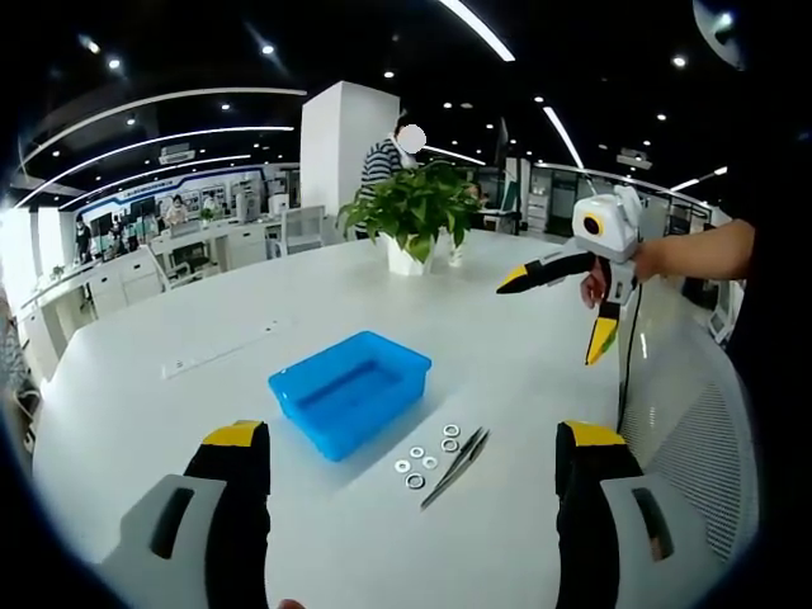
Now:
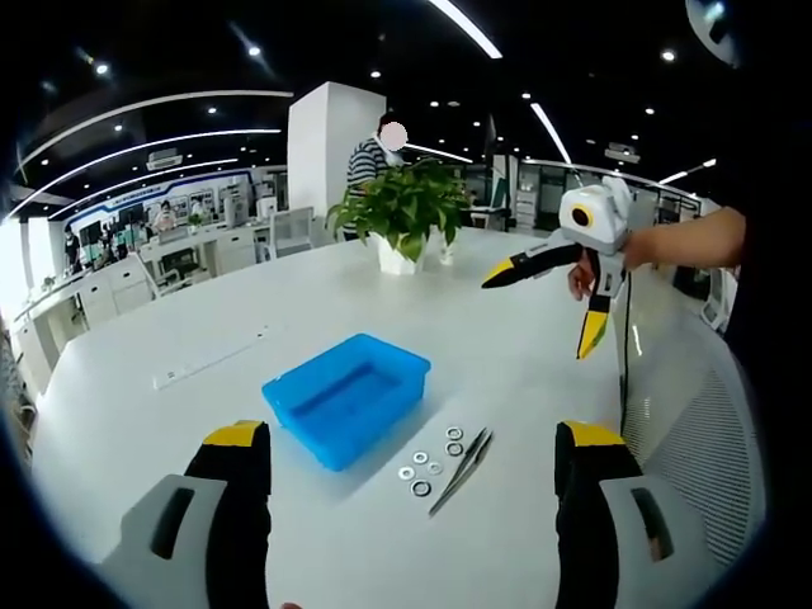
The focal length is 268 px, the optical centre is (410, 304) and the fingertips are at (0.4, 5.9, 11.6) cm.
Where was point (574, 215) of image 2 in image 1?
[585, 223]
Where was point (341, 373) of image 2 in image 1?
[346, 368]
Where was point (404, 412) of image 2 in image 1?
[404, 408]
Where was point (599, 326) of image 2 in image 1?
[608, 333]
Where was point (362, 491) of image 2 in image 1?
[359, 482]
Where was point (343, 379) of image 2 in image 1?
[347, 374]
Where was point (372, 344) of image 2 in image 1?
[376, 341]
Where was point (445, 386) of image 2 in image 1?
[446, 384]
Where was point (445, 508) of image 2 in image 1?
[438, 501]
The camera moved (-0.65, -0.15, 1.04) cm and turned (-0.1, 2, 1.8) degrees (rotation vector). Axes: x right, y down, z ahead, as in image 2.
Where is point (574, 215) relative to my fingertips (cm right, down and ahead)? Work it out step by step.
Match in image 1: (585, 223)
Lens distortion: too large to triangulate
Estimated depth ~ 24.1 cm
Right of the camera ~ 17.8 cm
Down from the camera ~ -9.8 cm
From the fingertips = (right, down, depth) - fingertips = (17.8, -9.8, 24.1) - (0.4, 5.9, 11.6) = (17.4, -15.7, 12.5) cm
Would the fingertips close on that exact spot? no
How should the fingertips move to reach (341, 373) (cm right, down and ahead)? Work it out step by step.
Match in image 1: (346, 368)
Lens distortion: small
With the camera's turn undone = (346, 368) rotated by (0.1, -2, -1.8) degrees = (338, 370)
Parallax in x = 338 - 341 = -3 px, too small to triangulate
Estimated depth ~ 34.9 cm
Right of the camera ~ -9.4 cm
Down from the camera ~ 9.4 cm
From the fingertips = (right, down, depth) - fingertips = (-9.4, 9.4, 34.9) - (0.4, 5.9, 11.6) = (-9.8, 3.5, 23.3) cm
Would the fingertips close on that exact spot? no
